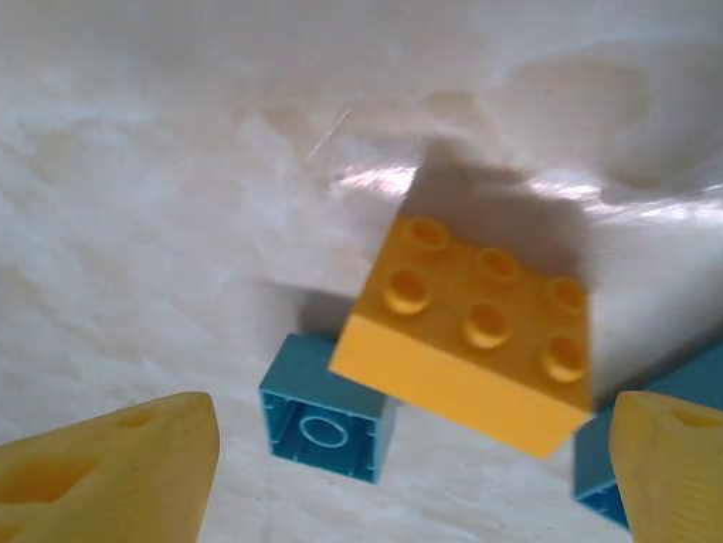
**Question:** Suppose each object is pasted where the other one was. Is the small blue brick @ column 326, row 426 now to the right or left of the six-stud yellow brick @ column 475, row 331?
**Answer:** right

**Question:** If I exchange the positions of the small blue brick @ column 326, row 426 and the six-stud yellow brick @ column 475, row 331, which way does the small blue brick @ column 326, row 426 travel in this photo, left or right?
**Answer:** right

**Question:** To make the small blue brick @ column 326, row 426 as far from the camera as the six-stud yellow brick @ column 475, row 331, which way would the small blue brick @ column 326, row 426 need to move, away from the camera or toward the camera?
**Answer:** toward the camera

